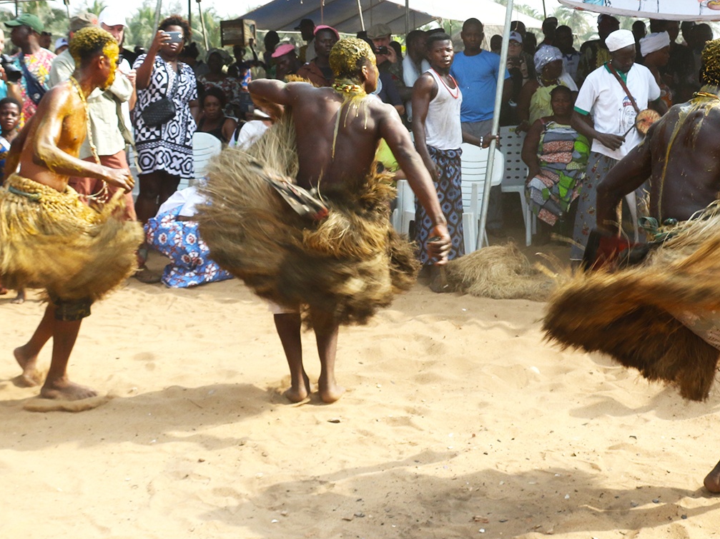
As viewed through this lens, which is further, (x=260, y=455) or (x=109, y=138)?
(x=109, y=138)

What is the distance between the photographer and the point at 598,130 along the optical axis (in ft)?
24.0

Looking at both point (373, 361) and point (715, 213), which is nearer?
point (715, 213)

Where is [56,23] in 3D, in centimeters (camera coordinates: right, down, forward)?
(-795, -649, 2444)

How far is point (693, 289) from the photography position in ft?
8.98

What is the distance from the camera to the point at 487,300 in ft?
22.7

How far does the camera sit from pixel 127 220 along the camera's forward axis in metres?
4.61

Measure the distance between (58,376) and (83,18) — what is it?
471 centimetres

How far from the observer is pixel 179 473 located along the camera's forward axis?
12.6 ft

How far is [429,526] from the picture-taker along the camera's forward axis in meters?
3.32

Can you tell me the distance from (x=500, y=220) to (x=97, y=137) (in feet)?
15.3

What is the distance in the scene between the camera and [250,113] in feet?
27.5

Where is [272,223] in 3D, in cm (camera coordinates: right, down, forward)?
(-38, -20, 396)

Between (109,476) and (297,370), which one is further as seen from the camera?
(297,370)

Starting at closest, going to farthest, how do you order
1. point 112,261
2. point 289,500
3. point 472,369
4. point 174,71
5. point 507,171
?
point 289,500
point 112,261
point 472,369
point 174,71
point 507,171

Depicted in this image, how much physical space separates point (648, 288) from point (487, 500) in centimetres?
117

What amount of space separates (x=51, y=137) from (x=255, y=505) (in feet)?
6.68

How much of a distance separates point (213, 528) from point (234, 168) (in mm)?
1602

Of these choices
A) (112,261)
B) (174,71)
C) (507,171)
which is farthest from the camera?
(507,171)

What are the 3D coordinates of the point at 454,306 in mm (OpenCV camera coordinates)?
(709, 278, 6766)

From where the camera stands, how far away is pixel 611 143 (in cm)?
723

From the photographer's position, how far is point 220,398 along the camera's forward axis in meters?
4.84

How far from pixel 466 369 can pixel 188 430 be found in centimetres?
171
